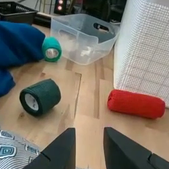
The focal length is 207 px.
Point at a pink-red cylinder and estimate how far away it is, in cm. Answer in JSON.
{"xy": [135, 103], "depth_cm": 37.7}
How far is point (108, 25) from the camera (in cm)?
64.7
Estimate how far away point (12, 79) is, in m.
0.38
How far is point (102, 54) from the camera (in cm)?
57.7
